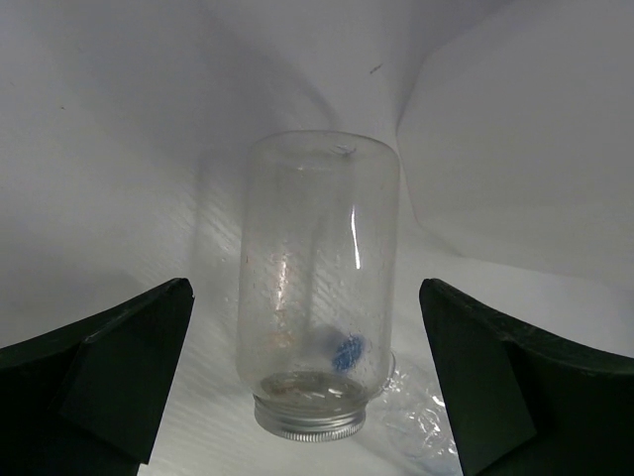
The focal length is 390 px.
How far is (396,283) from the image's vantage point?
0.860 feet

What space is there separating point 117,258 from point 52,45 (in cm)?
9.2

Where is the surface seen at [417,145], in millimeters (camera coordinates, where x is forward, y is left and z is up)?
(243, -61, 62)

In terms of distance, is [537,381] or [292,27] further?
[292,27]

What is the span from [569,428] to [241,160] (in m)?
0.178

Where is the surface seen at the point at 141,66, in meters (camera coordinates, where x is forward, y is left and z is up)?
(0.177, 0.082, 0.081)

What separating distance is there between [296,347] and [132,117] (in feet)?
0.475

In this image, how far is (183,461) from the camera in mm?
189

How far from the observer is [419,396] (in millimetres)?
272

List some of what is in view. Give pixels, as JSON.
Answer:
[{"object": "clear silver-capped bottle", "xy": [318, 288]}]

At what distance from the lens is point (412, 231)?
270 millimetres

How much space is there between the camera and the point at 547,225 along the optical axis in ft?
0.643

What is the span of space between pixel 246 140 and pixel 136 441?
147mm

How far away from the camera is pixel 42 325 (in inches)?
6.25

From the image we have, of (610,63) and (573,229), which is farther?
(573,229)

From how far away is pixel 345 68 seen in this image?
0.238 m

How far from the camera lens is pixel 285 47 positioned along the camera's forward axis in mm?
216

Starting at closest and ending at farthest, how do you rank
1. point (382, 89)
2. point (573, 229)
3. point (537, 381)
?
1. point (537, 381)
2. point (573, 229)
3. point (382, 89)
